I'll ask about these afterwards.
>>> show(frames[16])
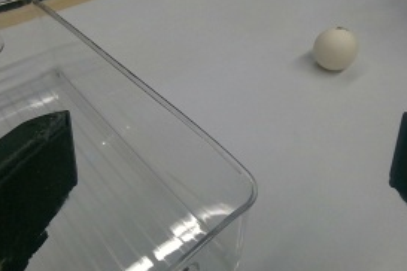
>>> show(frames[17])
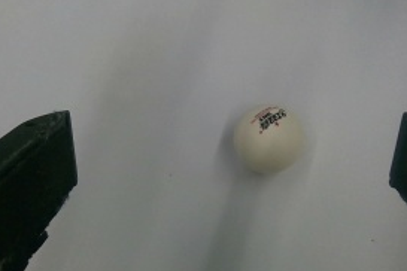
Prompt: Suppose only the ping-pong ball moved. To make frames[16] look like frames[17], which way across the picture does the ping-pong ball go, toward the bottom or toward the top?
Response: Toward the bottom.

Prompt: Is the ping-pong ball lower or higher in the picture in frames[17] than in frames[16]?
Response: Lower.

